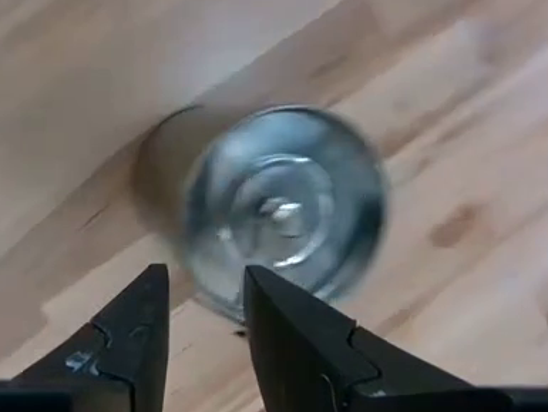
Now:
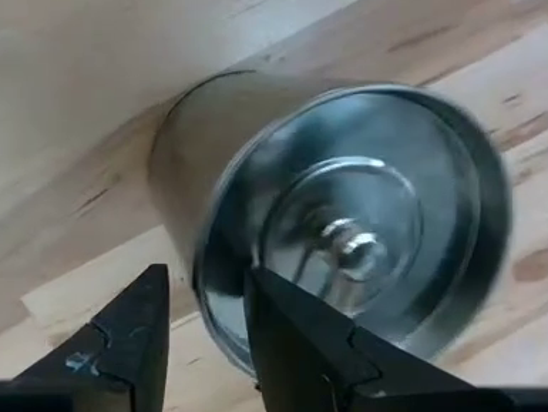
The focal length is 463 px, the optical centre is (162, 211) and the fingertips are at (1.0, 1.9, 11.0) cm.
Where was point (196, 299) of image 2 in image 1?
[189, 283]
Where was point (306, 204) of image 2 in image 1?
[251, 193]
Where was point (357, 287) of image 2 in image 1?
[292, 241]
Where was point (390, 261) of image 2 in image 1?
[314, 227]
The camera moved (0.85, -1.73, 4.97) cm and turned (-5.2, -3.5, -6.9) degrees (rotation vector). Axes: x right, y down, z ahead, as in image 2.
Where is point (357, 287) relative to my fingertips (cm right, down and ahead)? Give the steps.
In image 1: (292, 241)
Lens distortion: small
Corrected for the turn = (292, 241) rotated by (5.2, 3.5, 6.9) degrees = (320, 217)
Disparity in y = 217 - 287 = -70 px
Pixels from centre = 217 - 211 = 6 px
Depth = (focal length * move down - pixels from centre * move ahead) / disparity = (463 * (-1.73) - 6 * 4.97) / (-70) = (-800.99 - 29.82) / (-70) = -830.81 / (-70) = 11.9 cm
Right of the camera = (x - centre x) * depth / focal length = (357 - 162) * 11.9 / 463 = 5.0 cm
Down from the camera = (y - centre y) * depth / focal length = (287 - 211) * 11.9 / 463 = 2.0 cm
From the fingertips = (right, down, depth) - fingertips = (5.0, 2.0, 11.9) - (1.0, 1.9, 11.0) = (4.0, 0.1, 0.9) cm
Would closing now pinch that exact spot? maybe
